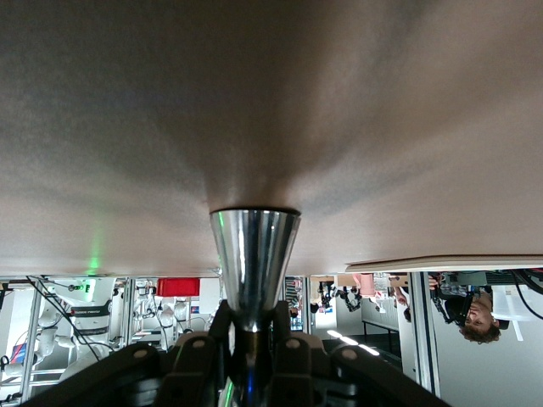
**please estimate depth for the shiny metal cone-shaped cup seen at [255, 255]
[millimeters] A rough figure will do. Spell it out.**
one hundred twenty-six millimetres

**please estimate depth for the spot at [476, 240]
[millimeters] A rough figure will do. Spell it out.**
two hundred sixty-six millimetres

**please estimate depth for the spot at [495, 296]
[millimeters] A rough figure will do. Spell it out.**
one thousand thirty millimetres

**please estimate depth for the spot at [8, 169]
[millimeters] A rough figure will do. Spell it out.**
eighty-four millimetres

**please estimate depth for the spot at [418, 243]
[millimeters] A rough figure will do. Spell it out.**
two hundred eighty-six millimetres

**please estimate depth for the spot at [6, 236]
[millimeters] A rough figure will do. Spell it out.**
two hundred six millimetres

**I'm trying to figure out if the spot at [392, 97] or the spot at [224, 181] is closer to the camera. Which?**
the spot at [392, 97]

